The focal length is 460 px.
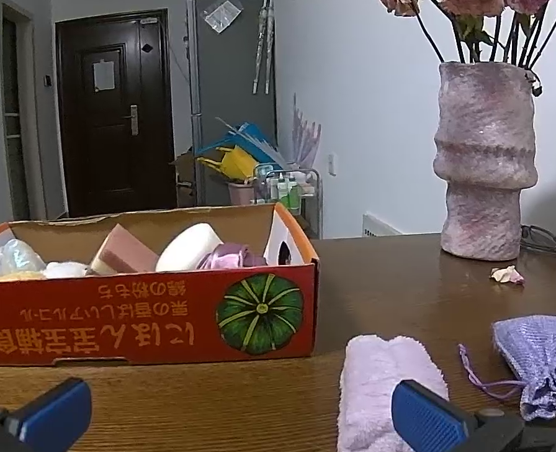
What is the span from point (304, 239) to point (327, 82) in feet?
5.475

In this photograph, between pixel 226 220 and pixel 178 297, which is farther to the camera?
pixel 226 220

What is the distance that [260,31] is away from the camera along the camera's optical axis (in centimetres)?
287.4

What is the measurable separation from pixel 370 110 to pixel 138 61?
3.639 m

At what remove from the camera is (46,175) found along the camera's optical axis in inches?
153.36

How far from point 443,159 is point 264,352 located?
35.7 centimetres

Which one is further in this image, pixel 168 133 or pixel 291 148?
pixel 168 133

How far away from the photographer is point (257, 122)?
3.008 m

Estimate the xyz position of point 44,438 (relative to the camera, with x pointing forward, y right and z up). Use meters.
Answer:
(0.089, -0.054, -0.049)

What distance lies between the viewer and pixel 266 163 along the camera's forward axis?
94.68 inches

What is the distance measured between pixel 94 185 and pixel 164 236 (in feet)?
14.588

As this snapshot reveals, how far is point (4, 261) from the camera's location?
1.229 ft

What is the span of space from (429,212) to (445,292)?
28.98 inches

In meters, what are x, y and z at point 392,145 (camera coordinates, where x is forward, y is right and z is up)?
(1.323, 0.337, 0.240)

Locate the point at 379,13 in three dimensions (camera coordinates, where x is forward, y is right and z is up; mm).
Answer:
(1291, 317, 656)

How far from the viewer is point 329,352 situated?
32.2cm

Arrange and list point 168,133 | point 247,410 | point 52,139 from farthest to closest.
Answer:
1. point 168,133
2. point 52,139
3. point 247,410

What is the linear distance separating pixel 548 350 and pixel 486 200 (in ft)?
1.036

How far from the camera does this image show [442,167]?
54.3cm

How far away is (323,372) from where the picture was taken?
0.294 m

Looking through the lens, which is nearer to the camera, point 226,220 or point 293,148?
point 226,220

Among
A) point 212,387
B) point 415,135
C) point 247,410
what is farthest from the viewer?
point 415,135

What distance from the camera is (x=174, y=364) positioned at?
1.002 feet
